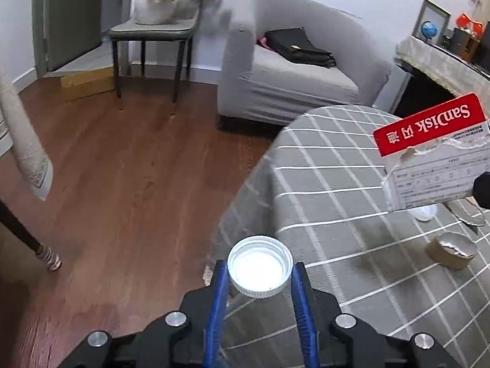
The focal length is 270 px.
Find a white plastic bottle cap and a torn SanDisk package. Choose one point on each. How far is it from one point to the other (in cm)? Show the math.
White plastic bottle cap: pixel (260, 263), depth ≈ 13.1 cm
Torn SanDisk package: pixel (434, 151), depth ≈ 11.0 cm
Gap across the image ≈ 10.2 cm
Depth gap = 13.1 - 11.0 = 2.1 cm
Total distance = √(gap across the image² + depth gap²) = √(10.2² + 2.1²) = 10.4 cm
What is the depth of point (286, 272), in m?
0.126
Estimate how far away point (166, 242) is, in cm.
75.2
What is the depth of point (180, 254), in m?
0.734
